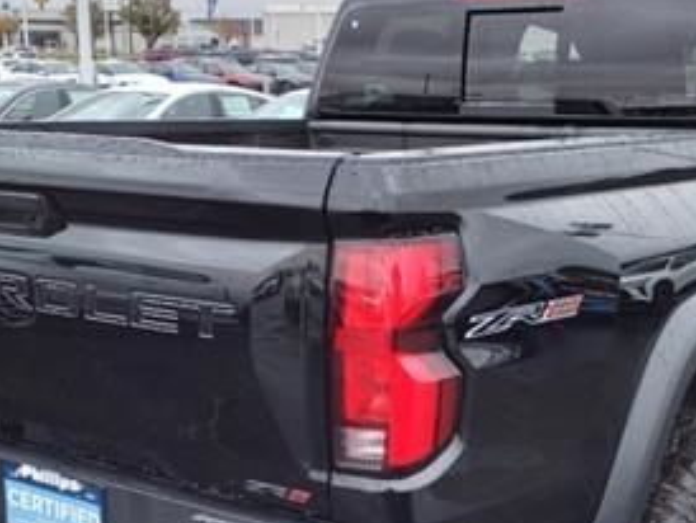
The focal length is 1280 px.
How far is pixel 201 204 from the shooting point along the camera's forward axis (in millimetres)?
2447

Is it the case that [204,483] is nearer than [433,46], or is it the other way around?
[204,483]

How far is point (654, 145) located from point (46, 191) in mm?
1367

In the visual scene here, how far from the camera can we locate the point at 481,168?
245 cm

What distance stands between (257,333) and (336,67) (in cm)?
247

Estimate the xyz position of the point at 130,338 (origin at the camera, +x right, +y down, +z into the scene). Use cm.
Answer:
(-44, 16, 261)

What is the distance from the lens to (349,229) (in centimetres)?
229

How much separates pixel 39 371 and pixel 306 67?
148ft

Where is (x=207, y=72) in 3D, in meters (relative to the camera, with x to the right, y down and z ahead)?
(-4.61, -6.20, 42.48)

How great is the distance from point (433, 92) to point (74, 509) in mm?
2169

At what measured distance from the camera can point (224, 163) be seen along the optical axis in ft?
7.95

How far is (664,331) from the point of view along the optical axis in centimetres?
281

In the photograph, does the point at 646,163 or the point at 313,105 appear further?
the point at 313,105

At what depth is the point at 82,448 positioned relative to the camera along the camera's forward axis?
9.13ft

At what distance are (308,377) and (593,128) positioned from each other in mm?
1908

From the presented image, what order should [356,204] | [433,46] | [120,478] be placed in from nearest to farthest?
[356,204] → [120,478] → [433,46]

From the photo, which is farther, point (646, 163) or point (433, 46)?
point (433, 46)

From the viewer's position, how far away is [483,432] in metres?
2.40

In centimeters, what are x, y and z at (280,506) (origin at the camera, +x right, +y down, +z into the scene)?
(-13, 48, 248)

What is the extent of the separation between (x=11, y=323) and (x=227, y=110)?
1307 centimetres

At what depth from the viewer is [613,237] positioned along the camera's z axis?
106 inches

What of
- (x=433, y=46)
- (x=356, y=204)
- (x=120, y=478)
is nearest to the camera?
(x=356, y=204)

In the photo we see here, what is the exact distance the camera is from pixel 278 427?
2.42 metres
